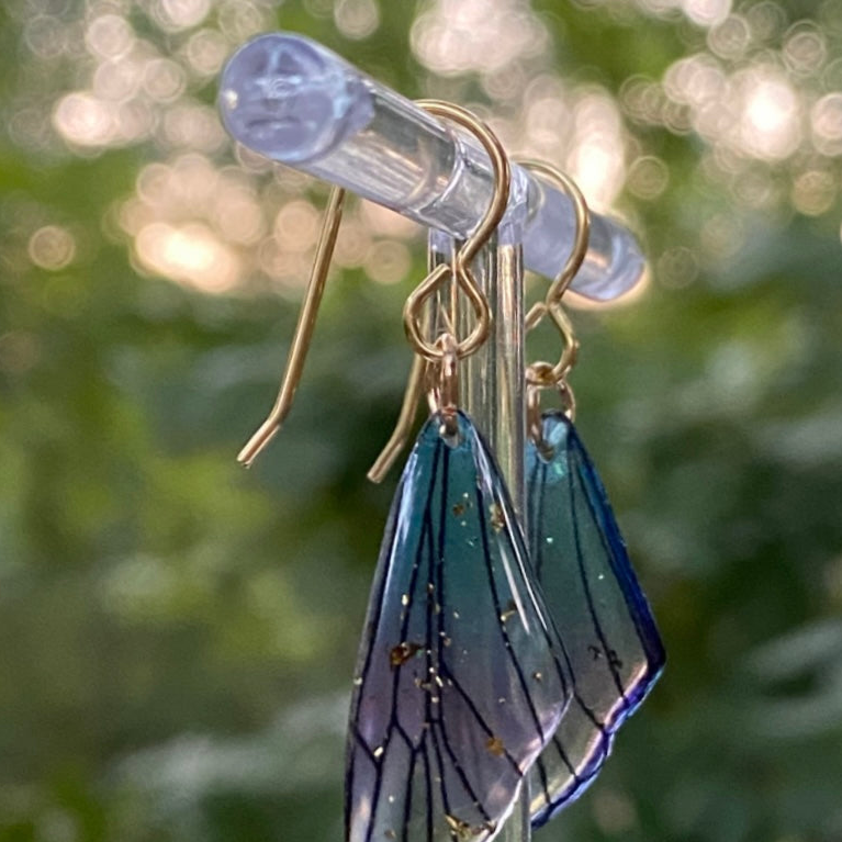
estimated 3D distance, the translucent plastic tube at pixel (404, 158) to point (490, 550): 2.0 cm.
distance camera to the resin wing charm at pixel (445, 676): 12.2 cm.
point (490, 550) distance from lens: 12.3 cm.
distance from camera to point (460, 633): 12.2 cm.
